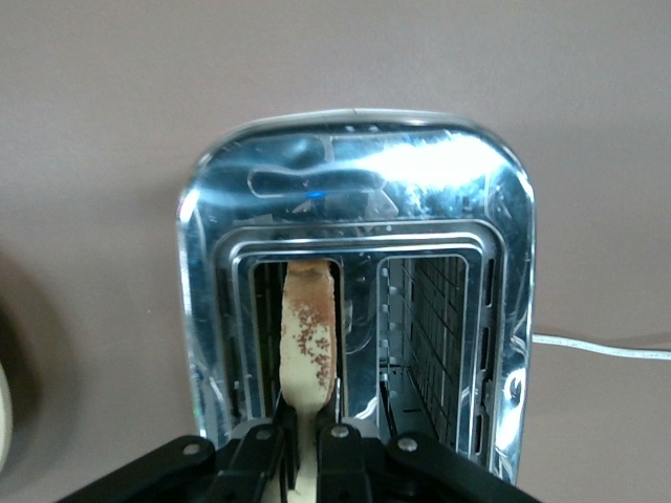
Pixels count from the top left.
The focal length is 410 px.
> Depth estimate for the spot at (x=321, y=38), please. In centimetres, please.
30.9 cm
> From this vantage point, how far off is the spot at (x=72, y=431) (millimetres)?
386 mm
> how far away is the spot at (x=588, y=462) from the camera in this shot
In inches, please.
16.3 in
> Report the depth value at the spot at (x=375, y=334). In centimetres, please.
18.2 cm
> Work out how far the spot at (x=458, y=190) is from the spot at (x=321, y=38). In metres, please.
0.215 m
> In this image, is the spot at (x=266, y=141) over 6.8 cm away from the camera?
Yes
